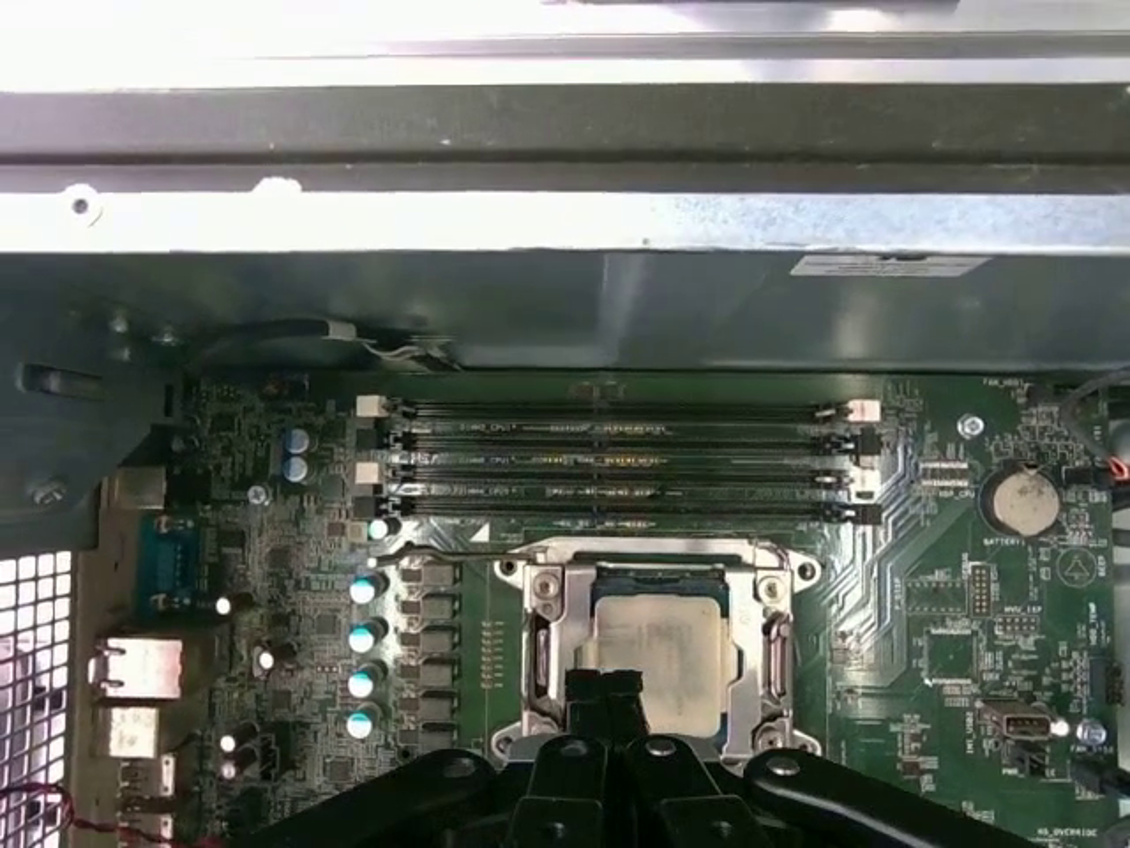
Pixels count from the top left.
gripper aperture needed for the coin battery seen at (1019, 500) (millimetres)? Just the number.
23
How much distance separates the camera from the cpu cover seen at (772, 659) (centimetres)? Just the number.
21.3
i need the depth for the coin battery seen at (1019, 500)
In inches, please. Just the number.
8.4
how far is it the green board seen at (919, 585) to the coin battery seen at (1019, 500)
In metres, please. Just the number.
0.040
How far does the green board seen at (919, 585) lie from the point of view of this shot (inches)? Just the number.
8.6
